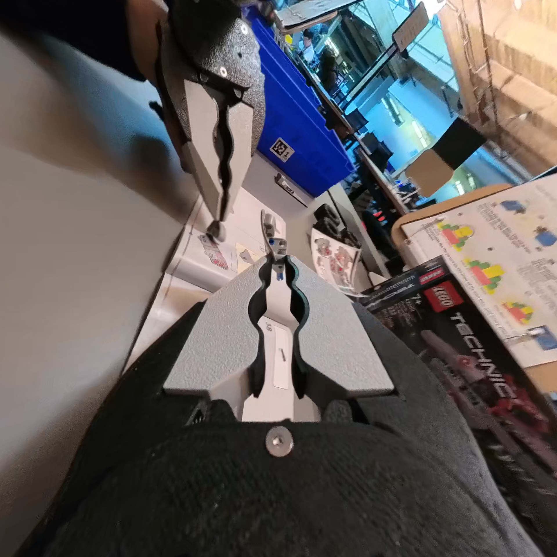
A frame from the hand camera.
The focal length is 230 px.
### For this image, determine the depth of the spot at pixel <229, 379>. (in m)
Somewhere near 0.066 meters.

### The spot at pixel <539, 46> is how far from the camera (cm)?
Maybe 352.4 centimeters.

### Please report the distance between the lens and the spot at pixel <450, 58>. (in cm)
About 471.5 centimeters from the camera.

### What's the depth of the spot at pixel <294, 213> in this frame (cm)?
41.1 centimeters.

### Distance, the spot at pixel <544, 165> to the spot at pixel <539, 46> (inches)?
Just about 89.6 inches.

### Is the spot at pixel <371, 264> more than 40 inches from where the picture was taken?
No

